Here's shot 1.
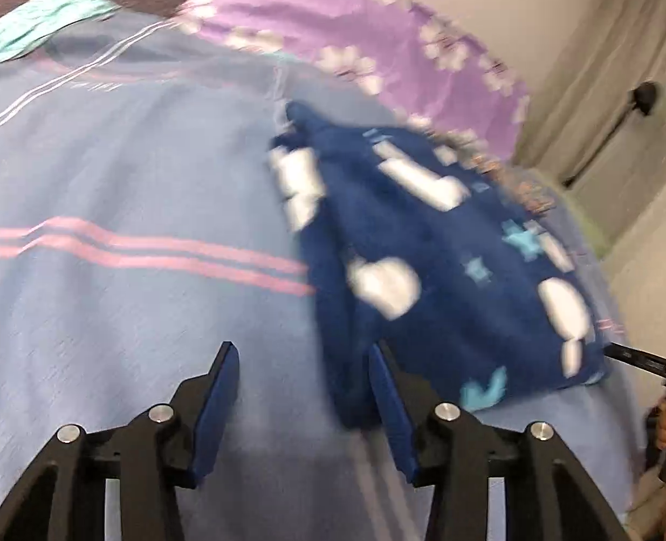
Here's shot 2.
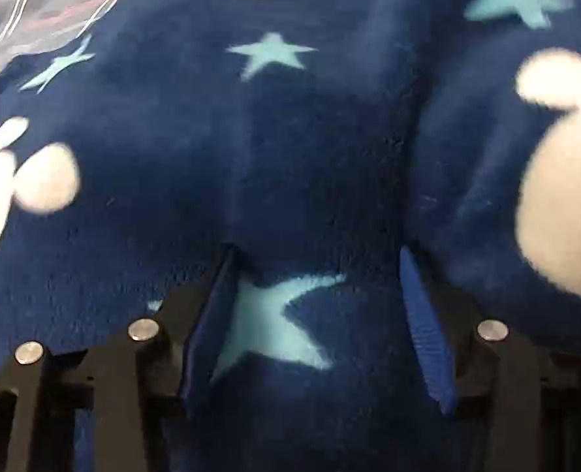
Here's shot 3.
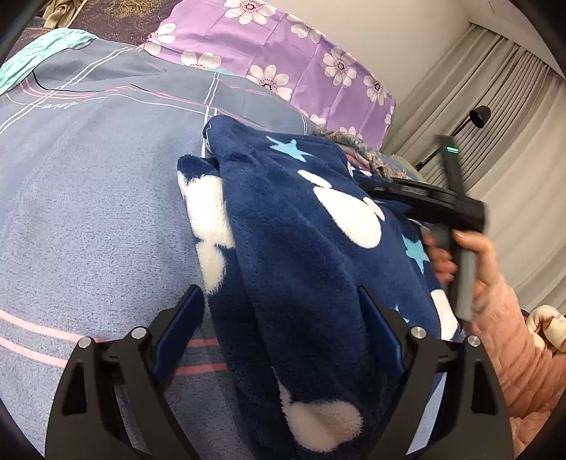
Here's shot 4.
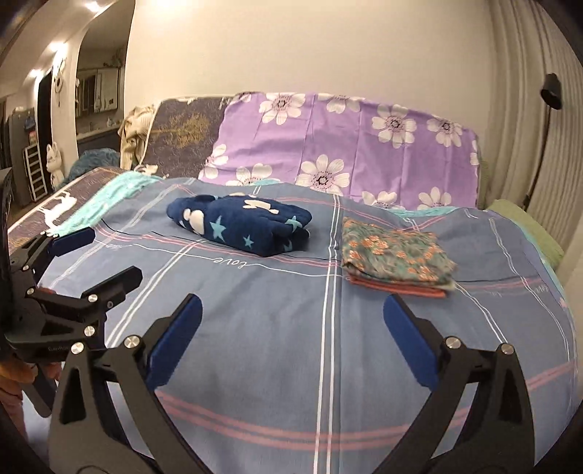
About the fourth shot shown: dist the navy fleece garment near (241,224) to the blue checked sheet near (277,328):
24 centimeters.
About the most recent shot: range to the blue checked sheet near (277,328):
29 centimeters.
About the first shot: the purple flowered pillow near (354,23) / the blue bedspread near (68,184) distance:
112 centimeters.
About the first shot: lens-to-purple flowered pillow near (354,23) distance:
90 centimeters.
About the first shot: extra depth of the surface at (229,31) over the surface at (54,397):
68 centimeters.
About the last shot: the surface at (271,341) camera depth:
27 centimeters.
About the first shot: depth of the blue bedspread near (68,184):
15 centimeters.
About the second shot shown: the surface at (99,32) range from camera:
17 centimeters.
